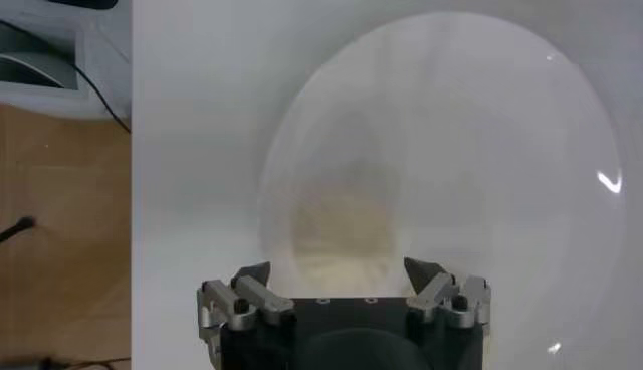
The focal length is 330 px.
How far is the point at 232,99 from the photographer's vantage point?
251mm

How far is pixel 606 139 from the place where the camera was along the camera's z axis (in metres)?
0.291

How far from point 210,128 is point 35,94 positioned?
714mm

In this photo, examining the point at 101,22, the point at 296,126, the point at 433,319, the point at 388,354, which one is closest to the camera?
the point at 388,354

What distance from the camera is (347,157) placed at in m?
0.262

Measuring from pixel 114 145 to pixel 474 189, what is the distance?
3.308ft

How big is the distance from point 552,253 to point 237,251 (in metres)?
0.278

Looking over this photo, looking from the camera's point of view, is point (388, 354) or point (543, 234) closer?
point (388, 354)

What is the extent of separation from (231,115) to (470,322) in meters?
0.207

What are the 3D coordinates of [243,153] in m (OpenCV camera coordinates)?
(-0.062, -0.029, 0.255)

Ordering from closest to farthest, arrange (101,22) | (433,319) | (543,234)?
(433,319) < (543,234) < (101,22)

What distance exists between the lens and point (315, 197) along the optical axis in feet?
0.859

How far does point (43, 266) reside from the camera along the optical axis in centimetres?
96.9

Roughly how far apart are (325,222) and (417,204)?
0.257ft

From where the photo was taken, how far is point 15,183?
0.937 meters

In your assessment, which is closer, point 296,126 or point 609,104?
point 296,126

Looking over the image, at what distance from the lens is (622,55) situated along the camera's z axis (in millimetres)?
297

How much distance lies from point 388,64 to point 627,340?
0.354 metres

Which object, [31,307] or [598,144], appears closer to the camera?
[598,144]

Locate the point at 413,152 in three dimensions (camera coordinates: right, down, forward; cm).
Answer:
(7.3, -3.1, 26.9)

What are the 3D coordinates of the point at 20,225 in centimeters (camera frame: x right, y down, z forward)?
(-88.0, 10.0, 95.0)

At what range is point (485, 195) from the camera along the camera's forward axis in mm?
282

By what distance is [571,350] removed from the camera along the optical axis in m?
0.314
